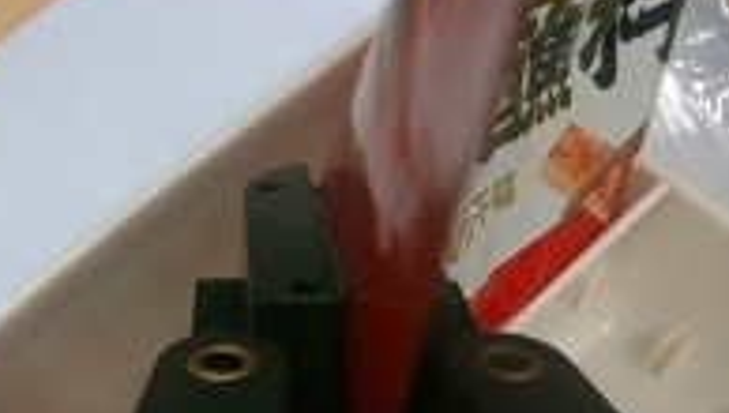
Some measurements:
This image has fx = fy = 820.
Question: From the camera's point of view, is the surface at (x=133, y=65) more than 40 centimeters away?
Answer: no

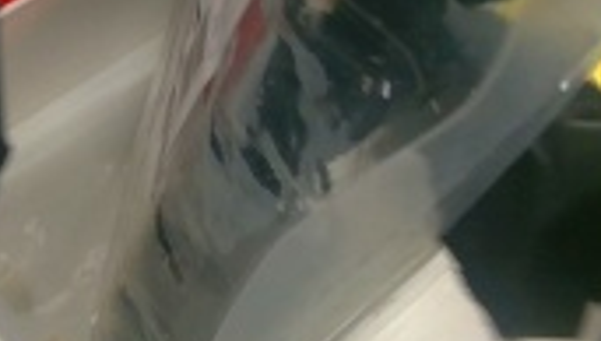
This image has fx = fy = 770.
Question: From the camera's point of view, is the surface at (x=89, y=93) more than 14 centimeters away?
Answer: yes

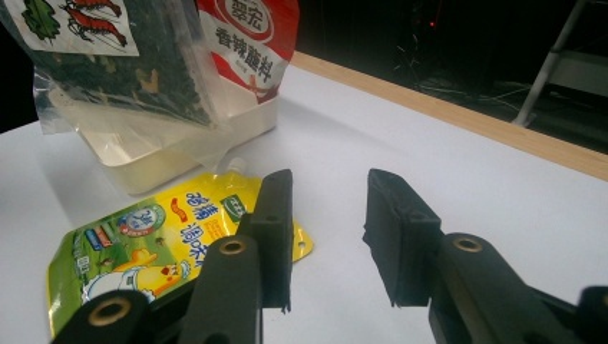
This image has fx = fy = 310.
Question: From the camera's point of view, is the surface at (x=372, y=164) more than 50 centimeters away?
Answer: no

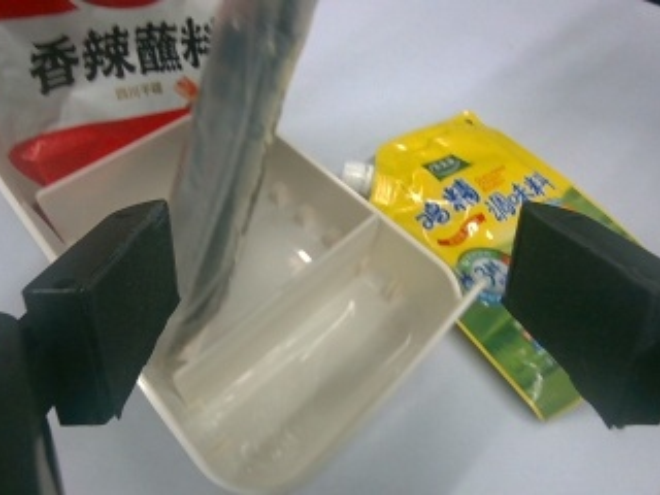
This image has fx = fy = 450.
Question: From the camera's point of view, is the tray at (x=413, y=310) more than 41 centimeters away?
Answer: no

